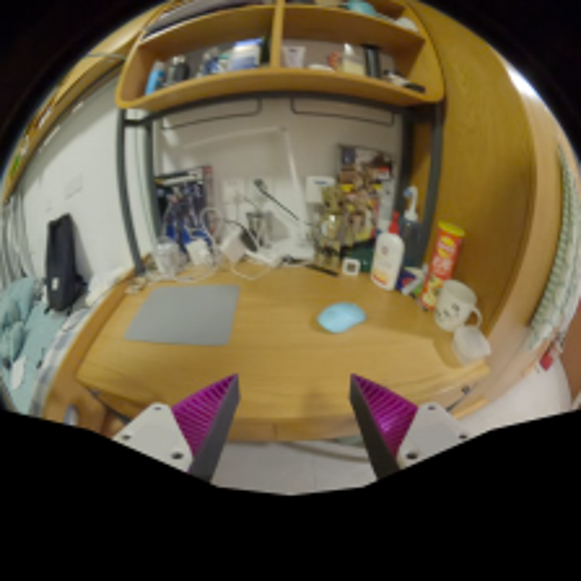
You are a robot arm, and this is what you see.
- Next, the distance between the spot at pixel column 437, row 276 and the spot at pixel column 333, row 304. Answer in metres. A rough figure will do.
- 0.26 m
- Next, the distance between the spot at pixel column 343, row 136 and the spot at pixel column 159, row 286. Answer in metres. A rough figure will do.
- 0.74 m
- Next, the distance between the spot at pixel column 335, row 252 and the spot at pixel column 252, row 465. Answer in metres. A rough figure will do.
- 1.01 m
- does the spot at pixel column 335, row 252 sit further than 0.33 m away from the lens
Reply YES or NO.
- YES
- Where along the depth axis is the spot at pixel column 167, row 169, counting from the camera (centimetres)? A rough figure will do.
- 64 cm
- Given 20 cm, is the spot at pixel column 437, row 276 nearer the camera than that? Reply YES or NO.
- NO
